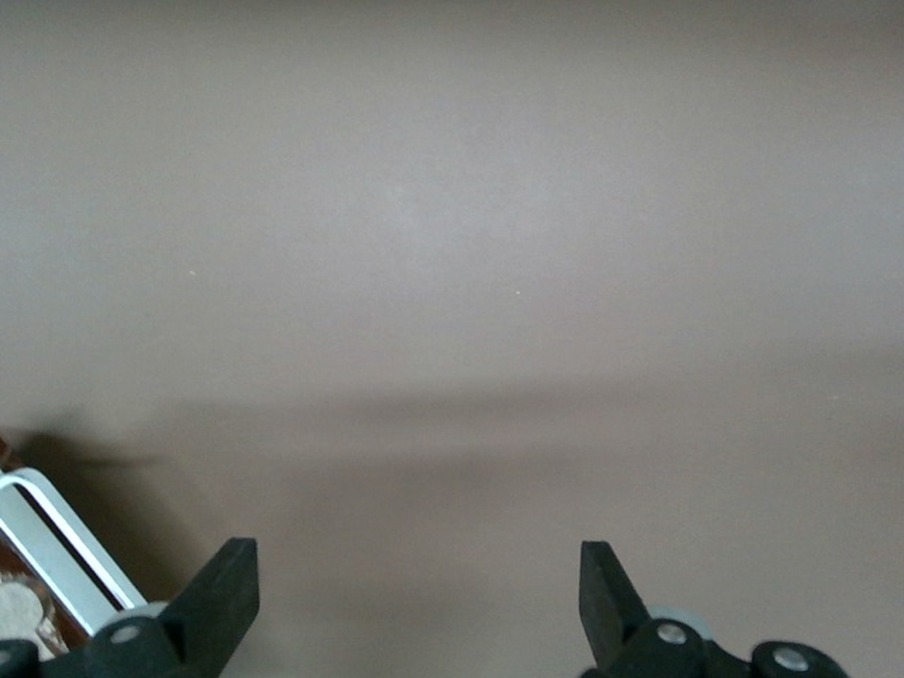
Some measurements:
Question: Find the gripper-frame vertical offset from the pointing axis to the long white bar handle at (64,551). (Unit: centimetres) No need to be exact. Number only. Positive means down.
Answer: 15

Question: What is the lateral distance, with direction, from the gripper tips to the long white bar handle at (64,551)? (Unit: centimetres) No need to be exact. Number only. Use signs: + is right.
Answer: -29

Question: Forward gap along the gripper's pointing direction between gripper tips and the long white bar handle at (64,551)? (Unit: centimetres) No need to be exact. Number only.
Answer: 24

